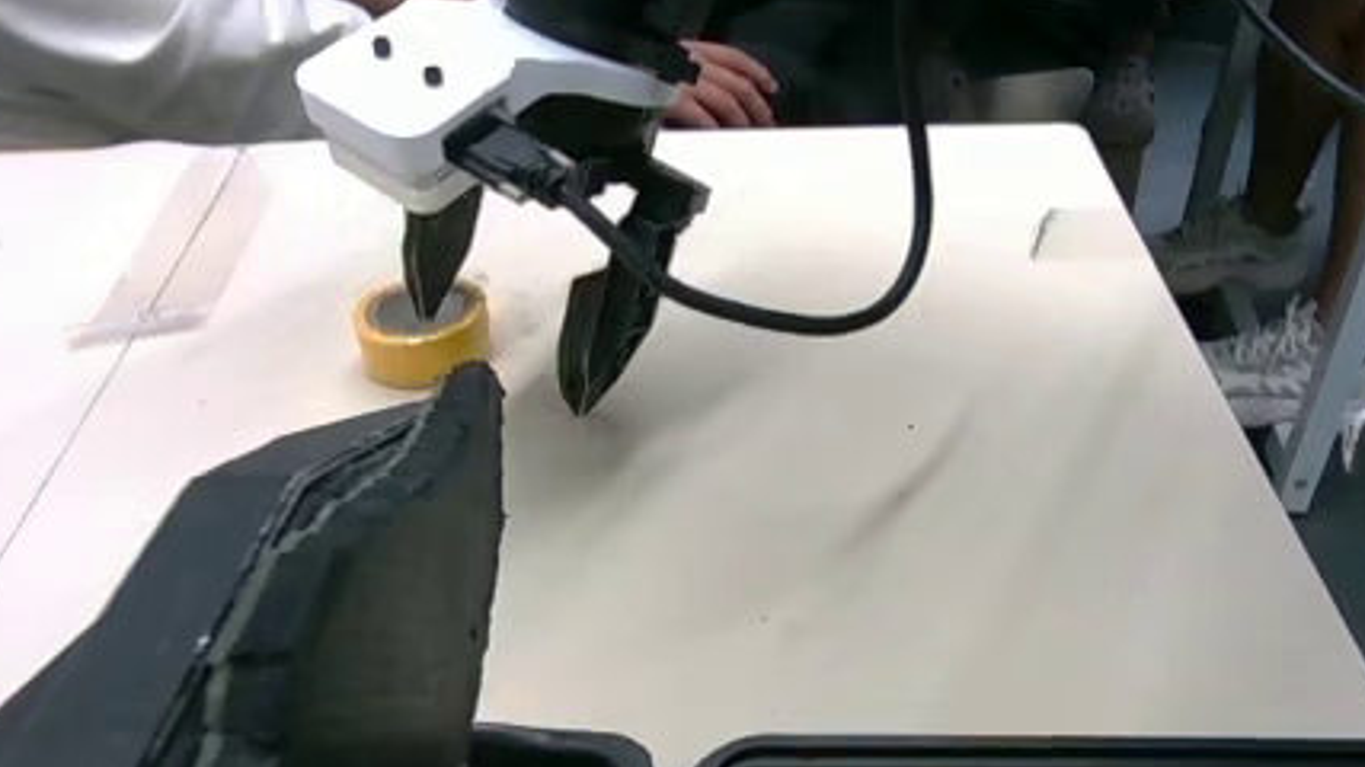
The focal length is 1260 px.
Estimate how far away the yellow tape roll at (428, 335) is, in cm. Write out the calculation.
Real span ≈ 4.6 cm
Edges: (360, 339), (487, 333)
Span in pixels = √((487 − 360)² + (339 − 333)²) = 127 px
Distance = focal length × real span / span in pixels = 1260 × 4.6 / 127 = 45.6 cm
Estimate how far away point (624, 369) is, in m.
0.443
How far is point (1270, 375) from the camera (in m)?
1.407
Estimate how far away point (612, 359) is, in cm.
43.4
